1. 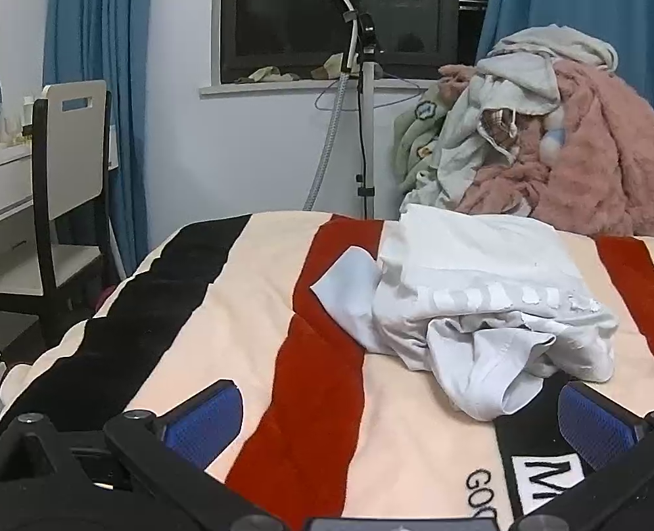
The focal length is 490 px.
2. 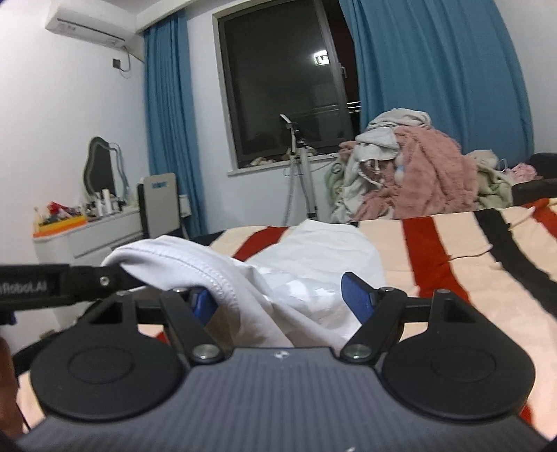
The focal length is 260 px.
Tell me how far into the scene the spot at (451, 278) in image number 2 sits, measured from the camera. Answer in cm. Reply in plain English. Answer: 35.9 centimetres from the camera.
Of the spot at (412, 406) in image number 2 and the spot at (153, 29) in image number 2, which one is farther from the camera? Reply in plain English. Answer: I'd go with the spot at (153, 29) in image number 2.
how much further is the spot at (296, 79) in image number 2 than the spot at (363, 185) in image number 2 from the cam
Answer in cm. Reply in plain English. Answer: Roughly 50.9 centimetres farther from the camera.
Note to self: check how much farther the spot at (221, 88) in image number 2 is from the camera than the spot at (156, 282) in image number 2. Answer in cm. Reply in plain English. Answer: Something like 169.1 centimetres.
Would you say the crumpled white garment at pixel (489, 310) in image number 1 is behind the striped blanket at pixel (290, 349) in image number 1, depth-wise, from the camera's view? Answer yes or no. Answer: No.
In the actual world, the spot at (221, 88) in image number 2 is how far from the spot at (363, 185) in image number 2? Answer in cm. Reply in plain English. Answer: Somewhere around 134.3 centimetres.
